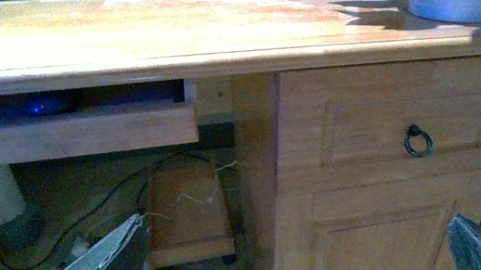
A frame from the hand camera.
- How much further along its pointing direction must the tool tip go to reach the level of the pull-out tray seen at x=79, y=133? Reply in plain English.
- About 10.6 inches along the axis.
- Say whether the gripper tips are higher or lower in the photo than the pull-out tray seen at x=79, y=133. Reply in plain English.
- In the photo, the gripper tips appear lower than the pull-out tray seen at x=79, y=133.
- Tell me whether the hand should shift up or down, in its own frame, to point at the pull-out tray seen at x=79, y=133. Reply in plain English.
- In the gripper's own frame, the vertical direction toward the pull-out tray seen at x=79, y=133 is down.
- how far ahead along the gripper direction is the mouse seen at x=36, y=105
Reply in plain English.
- Estimated 11.1 inches.
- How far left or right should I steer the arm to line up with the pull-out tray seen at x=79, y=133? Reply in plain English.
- It's 8.1 inches left.
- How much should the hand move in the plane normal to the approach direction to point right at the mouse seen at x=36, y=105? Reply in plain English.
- In the end effector's frame, pointing the fingers straight at the mouse seen at x=36, y=105 calls for a shift of 9.8 inches left and 3.4 inches down.
